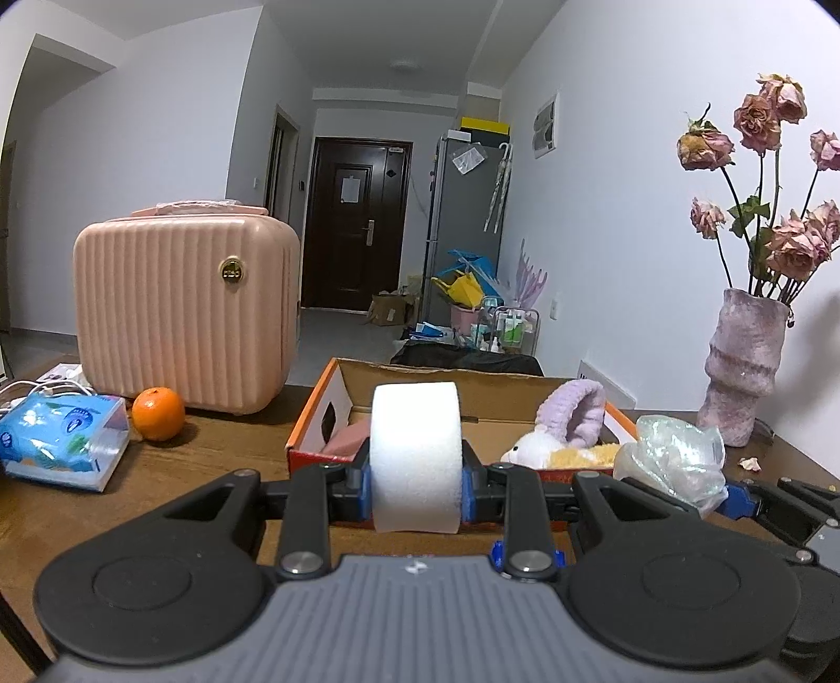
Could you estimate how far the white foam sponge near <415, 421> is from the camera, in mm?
126 mm
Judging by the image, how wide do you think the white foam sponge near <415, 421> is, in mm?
29 mm
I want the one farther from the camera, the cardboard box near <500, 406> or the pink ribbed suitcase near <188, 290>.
the cardboard box
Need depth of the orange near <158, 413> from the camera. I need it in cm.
34.6 cm
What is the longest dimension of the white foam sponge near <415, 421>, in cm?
5.2 cm
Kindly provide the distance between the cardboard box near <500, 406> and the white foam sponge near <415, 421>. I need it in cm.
40.5 cm
